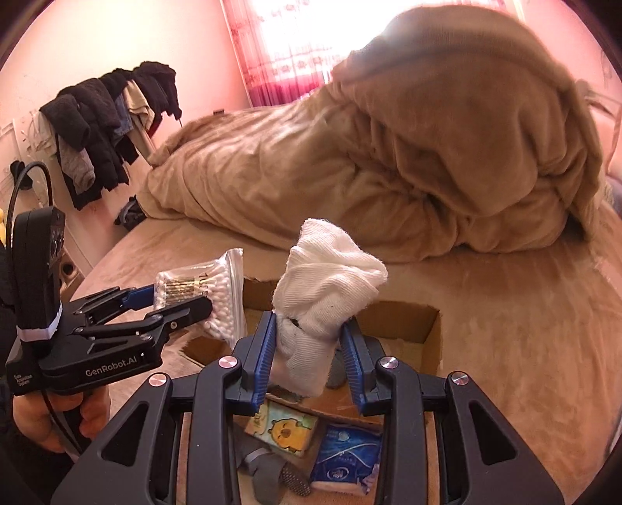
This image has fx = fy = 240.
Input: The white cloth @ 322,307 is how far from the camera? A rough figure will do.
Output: 104 mm
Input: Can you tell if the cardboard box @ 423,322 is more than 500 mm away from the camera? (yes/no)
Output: no
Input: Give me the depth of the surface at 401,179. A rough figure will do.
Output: 338 mm
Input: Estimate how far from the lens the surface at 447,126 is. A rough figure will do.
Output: 181 mm
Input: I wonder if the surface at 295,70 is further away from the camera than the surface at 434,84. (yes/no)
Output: yes
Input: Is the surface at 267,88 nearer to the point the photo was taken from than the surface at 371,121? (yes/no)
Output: no
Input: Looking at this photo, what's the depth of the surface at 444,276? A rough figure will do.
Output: 315 mm
